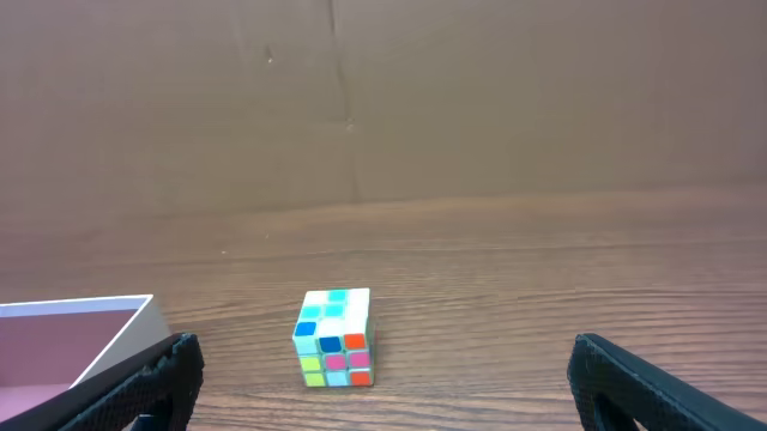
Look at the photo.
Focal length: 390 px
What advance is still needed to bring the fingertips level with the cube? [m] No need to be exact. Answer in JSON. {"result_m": 0.17}
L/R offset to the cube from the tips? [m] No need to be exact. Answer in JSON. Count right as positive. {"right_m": -0.04}
